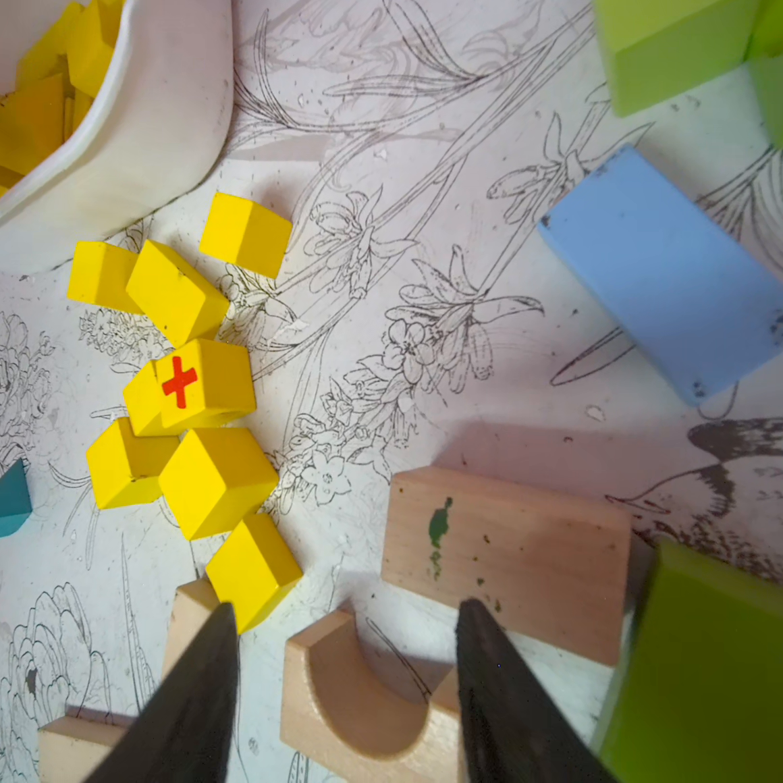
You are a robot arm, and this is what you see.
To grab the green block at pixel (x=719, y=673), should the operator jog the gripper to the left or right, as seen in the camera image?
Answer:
Right.
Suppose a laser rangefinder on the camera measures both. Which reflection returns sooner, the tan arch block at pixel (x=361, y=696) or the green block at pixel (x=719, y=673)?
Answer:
The green block.
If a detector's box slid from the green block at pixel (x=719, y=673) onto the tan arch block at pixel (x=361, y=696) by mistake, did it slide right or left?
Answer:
Left.
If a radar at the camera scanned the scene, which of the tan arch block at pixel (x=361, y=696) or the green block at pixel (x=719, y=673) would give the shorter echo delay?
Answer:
The green block.
